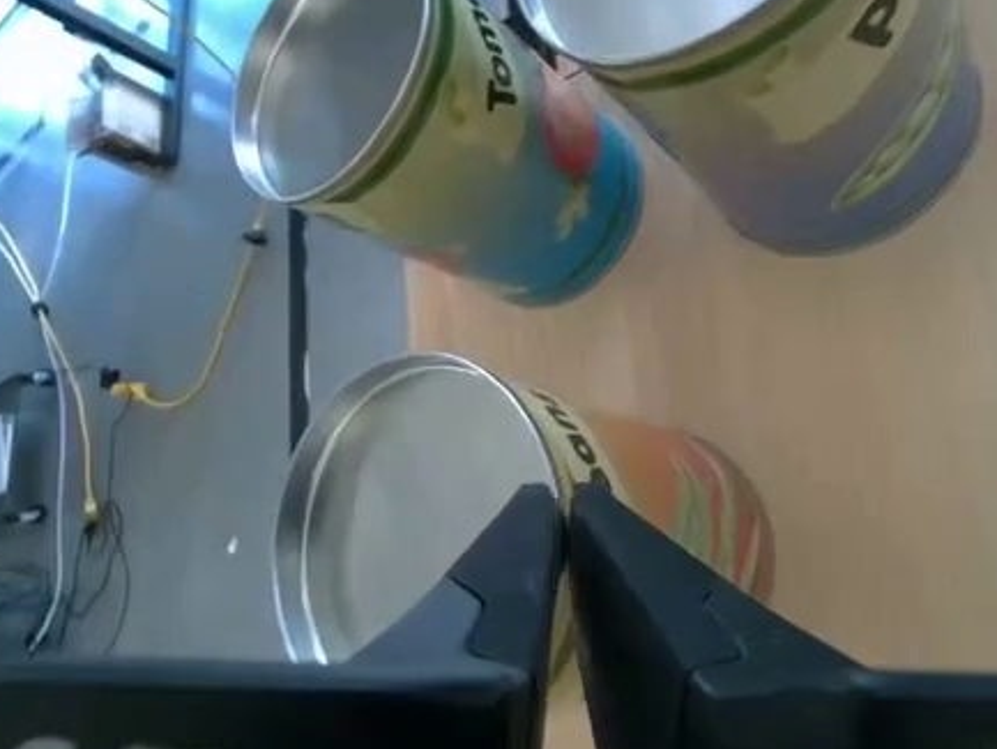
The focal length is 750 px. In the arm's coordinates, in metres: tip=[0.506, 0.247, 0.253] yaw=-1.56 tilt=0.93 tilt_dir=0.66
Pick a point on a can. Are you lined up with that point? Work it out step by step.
Can: at (413, 132)
Spot straight below the gripper: (784, 569)
Gap right in the picture ~ -0.031 m
Gap up in the picture ~ 0.082 m
Picture right, in the arm's axes = (cos(yaw), sin(yaw)) = (cos(-1.56), sin(-1.56)) = (0.011, -1.000)
Picture up, in the arm's axes = (-sin(yaw), cos(yaw)) = (1.000, 0.011)
Move = gap right * picture right + gap up * picture up = -0.031 * (0.011, -1.000) + 0.082 * (1.000, 0.011) = (0.082, 0.032) m
Goal = tip + move = (0.506, 0.247) + (0.082, 0.032) = (0.588, 0.279) m
Distance to move = sqrt(0.082**2 + 0.032**2) = 0.088 m
Lined up (within 0.02 m)? 0.088 >= 0.02, so no
